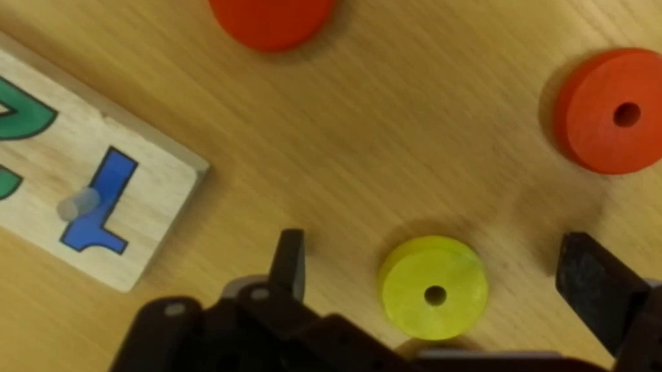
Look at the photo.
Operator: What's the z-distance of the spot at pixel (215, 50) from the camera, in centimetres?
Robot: I'd say 14.8 centimetres.
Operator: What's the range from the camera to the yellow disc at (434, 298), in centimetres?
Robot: I'd estimate 16.2 centimetres.
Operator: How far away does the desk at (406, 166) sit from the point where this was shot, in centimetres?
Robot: The desk at (406, 166) sits about 15.6 centimetres away.
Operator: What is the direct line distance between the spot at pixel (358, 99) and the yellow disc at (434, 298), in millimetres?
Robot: Close to 72 millimetres.
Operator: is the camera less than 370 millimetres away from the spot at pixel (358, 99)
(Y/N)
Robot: Y.
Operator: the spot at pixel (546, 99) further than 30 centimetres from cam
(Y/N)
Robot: N.
